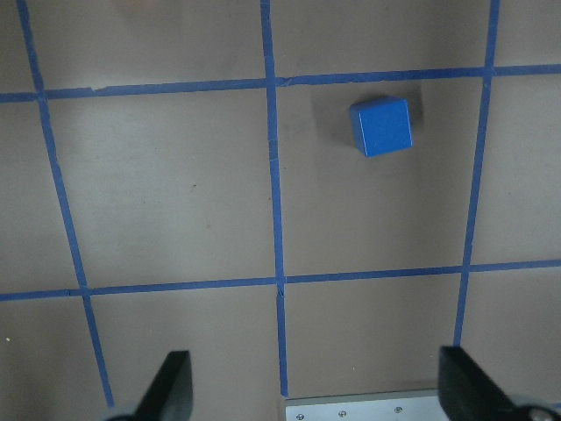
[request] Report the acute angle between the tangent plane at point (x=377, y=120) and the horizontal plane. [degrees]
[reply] 2
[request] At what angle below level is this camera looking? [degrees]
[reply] 71
